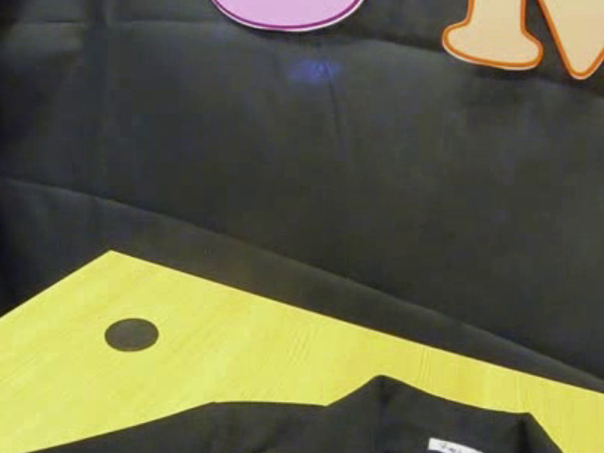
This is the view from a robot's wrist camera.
Any idea how far pixel (9, 238) is from pixel (498, 259)?
(A) 974 millimetres
(B) 510 millimetres
(C) 140 millimetres
(D) 267 millimetres
A
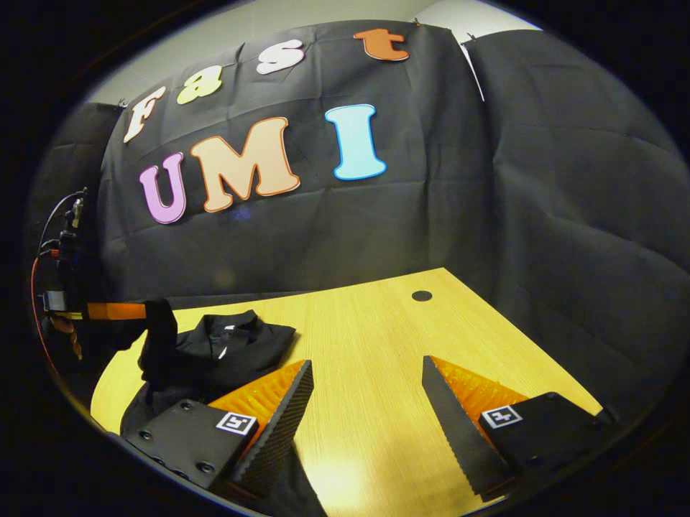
Any idea how far the garment near (229, 348) is from pixel (351, 150)?
(A) 1453 millimetres
(B) 709 millimetres
(C) 2977 millimetres
B
